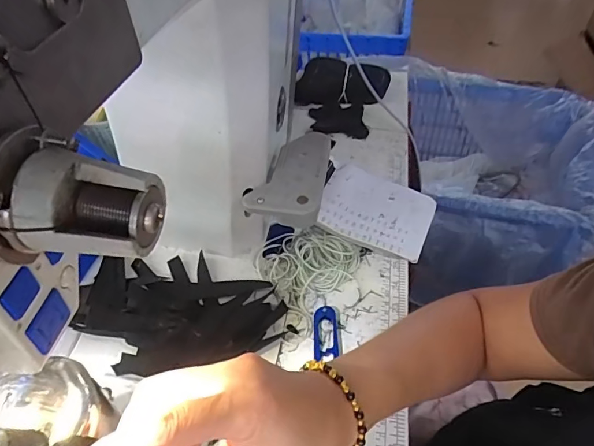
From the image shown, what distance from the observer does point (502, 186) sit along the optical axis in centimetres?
96.3

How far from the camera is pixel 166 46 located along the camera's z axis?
0.293 metres

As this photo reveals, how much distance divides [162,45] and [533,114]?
0.813m

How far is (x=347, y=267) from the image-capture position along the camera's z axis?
0.443 metres

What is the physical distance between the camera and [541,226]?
692mm

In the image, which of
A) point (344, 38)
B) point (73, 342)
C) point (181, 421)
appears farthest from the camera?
point (344, 38)

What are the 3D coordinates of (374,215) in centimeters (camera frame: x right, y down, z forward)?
(8.7, -0.8, 48.5)

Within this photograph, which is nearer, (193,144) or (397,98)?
(193,144)

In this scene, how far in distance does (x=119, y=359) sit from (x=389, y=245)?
0.284 m

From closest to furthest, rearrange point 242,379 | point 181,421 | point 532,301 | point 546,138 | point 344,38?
point 181,421
point 242,379
point 532,301
point 546,138
point 344,38

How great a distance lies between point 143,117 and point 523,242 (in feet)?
2.064

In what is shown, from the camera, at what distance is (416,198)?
50.4 centimetres

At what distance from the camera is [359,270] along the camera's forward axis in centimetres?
44.4

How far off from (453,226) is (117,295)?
0.549 metres

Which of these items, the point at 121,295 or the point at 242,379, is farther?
the point at 121,295

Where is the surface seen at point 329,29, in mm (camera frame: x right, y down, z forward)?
(160, -952, 2107)

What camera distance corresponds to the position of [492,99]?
93.0 centimetres

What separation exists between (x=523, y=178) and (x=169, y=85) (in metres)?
0.910

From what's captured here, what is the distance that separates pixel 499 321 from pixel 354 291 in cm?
13.6

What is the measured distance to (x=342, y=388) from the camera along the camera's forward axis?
0.814 ft

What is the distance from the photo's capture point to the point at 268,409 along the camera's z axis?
19.0 cm

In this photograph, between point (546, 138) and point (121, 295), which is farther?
point (546, 138)

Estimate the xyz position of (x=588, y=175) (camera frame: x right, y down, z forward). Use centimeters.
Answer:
(49.5, -8.1, 72.9)
